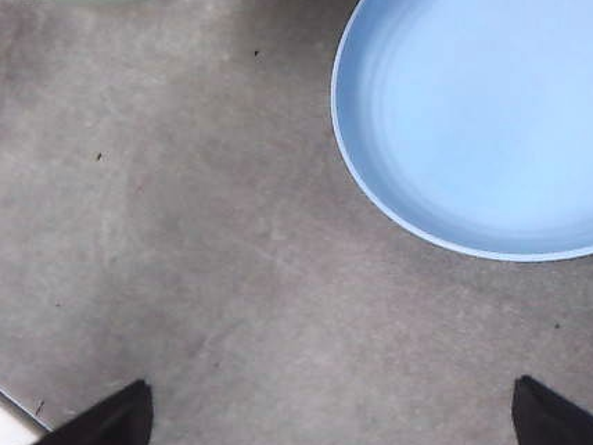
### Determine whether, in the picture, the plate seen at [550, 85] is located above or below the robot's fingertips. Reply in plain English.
The plate seen at [550, 85] appears above the robot's fingertips in the picture.

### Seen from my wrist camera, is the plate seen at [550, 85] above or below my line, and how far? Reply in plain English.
Aligning the fingers with the plate seen at [550, 85], as seen in the wrist camera, takes a vertical move of 3.5 centimeters up.

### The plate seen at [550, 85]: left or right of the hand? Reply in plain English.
In this image, the plate seen at [550, 85] sits on the gripper's right.

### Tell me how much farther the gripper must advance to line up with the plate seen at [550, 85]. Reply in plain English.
Counting only the direction the gripper points, the plate seen at [550, 85] is ahead of the jaw tips by 21.6 centimeters.

